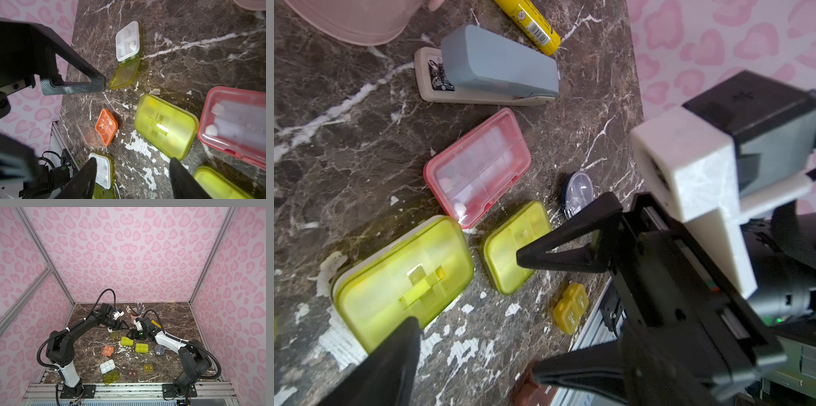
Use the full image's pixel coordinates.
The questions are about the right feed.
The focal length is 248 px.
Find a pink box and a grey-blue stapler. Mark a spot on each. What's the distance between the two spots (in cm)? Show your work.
Pink box: at (477, 167), depth: about 23.0 cm
Grey-blue stapler: at (498, 70), depth: about 19.1 cm
Difference across the image: about 7.0 cm
Depth difference = 23.0 - 19.1 = 3.9 cm
Distance = sqrt(difference across the image^2 + depth difference^2) = sqrt(7.0^2 + 3.9^2) = 8.0 cm
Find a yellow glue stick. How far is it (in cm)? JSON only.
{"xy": [524, 12], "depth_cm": 26.6}
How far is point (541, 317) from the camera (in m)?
0.339
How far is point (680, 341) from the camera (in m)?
0.107
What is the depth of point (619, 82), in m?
0.485
